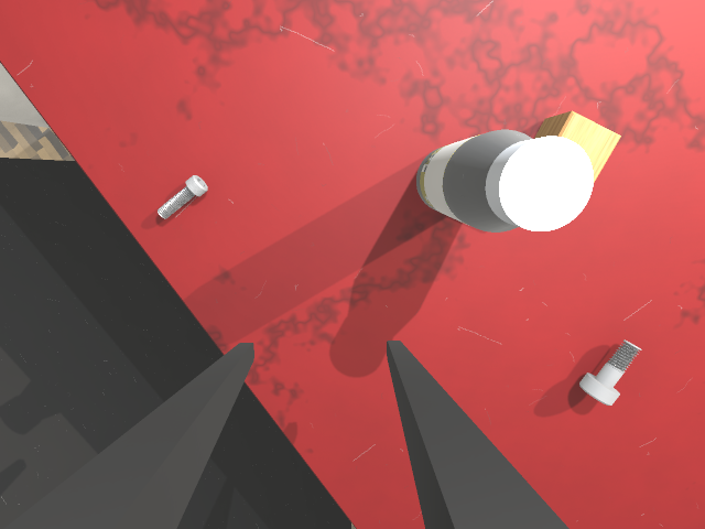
What depth does the camera see the bottle at [510, 184] at?

119 millimetres.

i need the depth for the cube at [583, 135]

206 millimetres.

Depth of the bolt at [183, 196] from the viewer?

238 millimetres.

How far away from the viewer does pixel [238, 32] sit?

224 millimetres.

